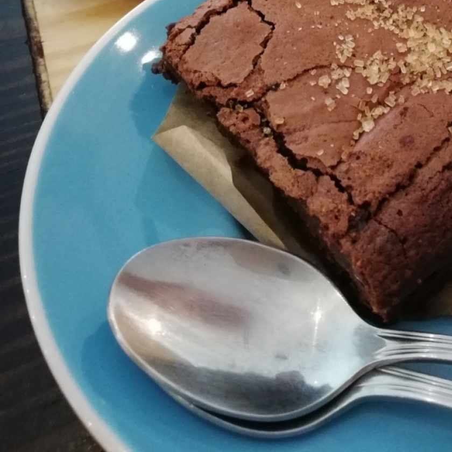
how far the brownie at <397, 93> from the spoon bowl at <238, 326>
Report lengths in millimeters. Close to 52 millimeters.
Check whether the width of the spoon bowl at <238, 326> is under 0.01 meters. no
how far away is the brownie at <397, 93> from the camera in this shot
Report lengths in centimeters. Maybe 18.0 centimeters.
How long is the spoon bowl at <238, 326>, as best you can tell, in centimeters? around 4.7 centimeters
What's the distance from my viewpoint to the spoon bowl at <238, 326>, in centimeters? About 16.8 centimeters from the camera.
